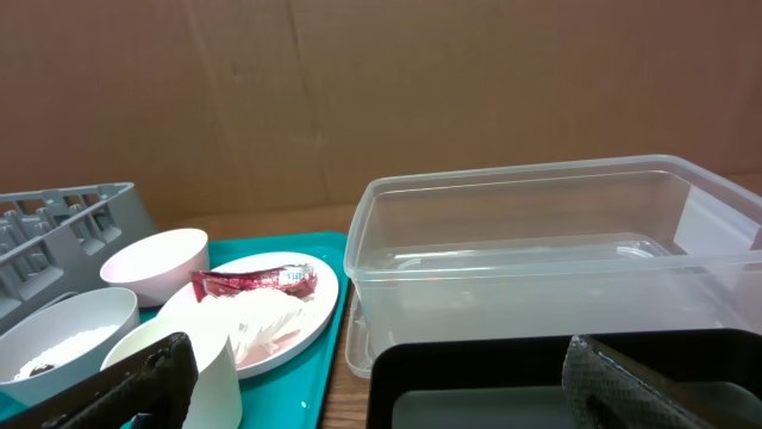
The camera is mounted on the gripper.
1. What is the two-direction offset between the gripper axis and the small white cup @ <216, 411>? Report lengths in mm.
Left: 108 mm and down: 154 mm.
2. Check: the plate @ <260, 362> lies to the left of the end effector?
Yes.
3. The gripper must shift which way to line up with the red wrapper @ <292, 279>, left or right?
Left.
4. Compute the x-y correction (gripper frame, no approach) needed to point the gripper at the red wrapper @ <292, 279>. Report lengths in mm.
Left: 97 mm and down: 174 mm.
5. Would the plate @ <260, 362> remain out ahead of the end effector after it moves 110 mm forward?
Yes.
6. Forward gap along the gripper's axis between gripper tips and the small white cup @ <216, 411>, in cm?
Roughly 10.4 cm.
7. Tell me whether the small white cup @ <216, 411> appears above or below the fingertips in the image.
Below.
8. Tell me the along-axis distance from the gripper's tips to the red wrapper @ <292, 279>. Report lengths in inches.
Roughly 11.3 in.
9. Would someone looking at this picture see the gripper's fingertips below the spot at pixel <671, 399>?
No.
